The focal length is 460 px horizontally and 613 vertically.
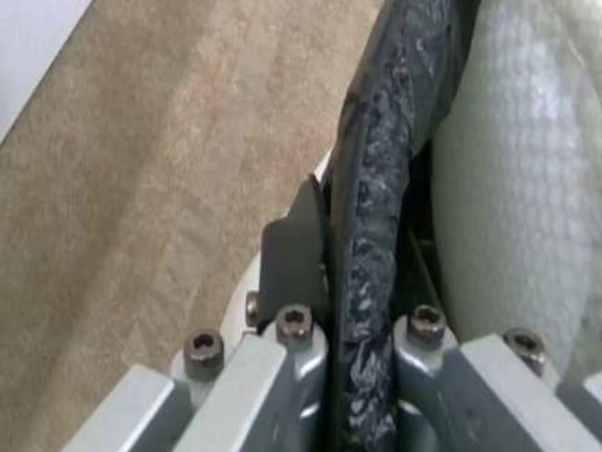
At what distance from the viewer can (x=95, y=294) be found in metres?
0.472

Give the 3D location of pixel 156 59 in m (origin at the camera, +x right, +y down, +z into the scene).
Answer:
(-0.193, -0.167, 0.600)

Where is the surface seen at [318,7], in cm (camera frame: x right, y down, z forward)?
(2.9, -27.5, 76.4)

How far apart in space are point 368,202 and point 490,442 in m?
0.043

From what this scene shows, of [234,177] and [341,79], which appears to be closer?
[234,177]

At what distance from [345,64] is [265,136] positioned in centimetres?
19.7

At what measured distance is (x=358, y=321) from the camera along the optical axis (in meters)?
0.097

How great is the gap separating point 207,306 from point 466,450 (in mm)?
454

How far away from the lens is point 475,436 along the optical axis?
82 millimetres

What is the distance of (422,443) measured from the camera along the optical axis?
9.7cm

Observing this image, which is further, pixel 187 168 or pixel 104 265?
pixel 187 168

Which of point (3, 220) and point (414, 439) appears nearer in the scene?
point (414, 439)

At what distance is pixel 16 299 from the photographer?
0.442 meters

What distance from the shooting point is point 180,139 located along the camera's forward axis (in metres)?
0.574

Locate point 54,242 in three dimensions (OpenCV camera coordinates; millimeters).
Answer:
(-261, 13, 473)

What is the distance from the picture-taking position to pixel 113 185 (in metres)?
0.520

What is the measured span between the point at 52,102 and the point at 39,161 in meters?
0.061

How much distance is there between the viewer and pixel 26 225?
1.533ft

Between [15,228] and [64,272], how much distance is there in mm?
61

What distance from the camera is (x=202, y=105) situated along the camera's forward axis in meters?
0.604

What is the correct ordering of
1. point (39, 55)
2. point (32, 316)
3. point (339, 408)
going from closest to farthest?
point (339, 408) → point (32, 316) → point (39, 55)

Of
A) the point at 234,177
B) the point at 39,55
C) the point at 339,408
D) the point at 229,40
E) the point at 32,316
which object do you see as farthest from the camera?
the point at 229,40
